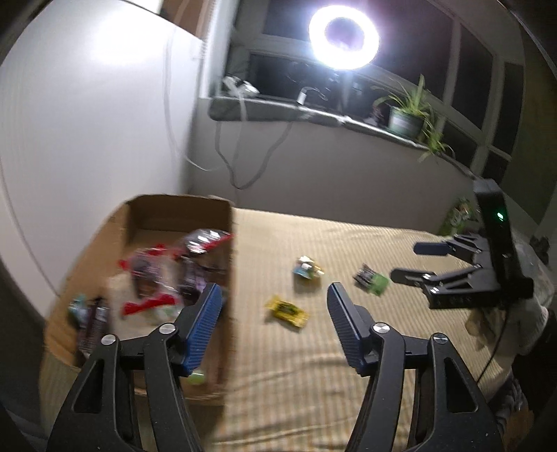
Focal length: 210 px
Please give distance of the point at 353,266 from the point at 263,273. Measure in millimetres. 149 millimeters.
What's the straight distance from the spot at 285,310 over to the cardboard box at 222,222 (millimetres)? 162 millimeters.
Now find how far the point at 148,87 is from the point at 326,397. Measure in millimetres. 543 millimeters.
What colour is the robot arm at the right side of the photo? Black
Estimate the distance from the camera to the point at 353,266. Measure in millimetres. 328 millimeters.
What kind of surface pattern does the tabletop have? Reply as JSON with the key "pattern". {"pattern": "wood grain"}
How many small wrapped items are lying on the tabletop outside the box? There are three small wrapped items on the tabletop outside the box.
